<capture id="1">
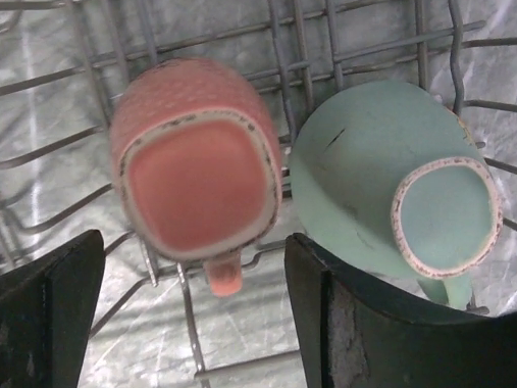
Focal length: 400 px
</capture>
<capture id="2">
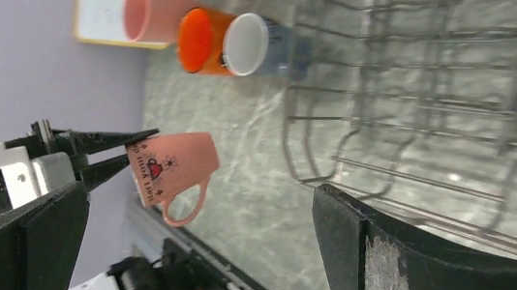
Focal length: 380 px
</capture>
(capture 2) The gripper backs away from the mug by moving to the right.
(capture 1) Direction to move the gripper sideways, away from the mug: left.
